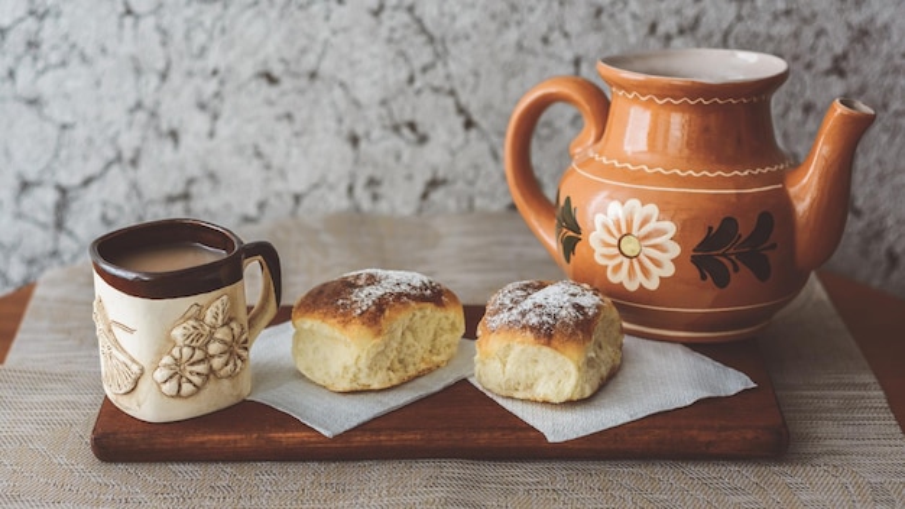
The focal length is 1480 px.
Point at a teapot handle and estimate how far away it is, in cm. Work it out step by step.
Position in the image: (524, 135)
Edges: (525, 221), (570, 77)
Apparent size = sqrt((570 - 525)^2 + (221 - 77)^2) = 151 px
Physical size: about 9.5 cm
Depth = focal length * physical size / apparent size = 1480 * 9.5 / 151 = 93.1 cm
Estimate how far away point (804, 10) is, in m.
1.084
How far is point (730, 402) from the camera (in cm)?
79.9
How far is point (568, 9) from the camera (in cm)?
111.1
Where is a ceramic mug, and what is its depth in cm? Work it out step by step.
Position in the image: (178, 315)
Edges: (162, 421), (194, 220)
Apparent size = sqrt((194 - 162)^2 + (421 - 220)^2) = 204 px
Physical size: about 10.6 cm
Depth = focal length * physical size / apparent size = 1480 * 10.6 / 204 = 76.9 cm
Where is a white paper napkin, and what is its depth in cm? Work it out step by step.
Position in the image: (633, 391)
Edges: (518, 417), (743, 373)
Apparent size = sqrt((743 - 518)^2 + (417 - 373)^2) = 229 px
Physical size: about 12.6 cm
Depth = focal length * physical size / apparent size = 1480 * 12.6 / 229 = 81.4 cm
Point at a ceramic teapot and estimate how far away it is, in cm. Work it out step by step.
Position in the image: (687, 191)
Edges: (505, 151), (843, 223)
Apparent size = sqrt((843 - 505)^2 + (223 - 151)^2) = 346 px
Physical size: about 19.9 cm
Depth = focal length * physical size / apparent size = 1480 * 19.9 / 346 = 85.1 cm
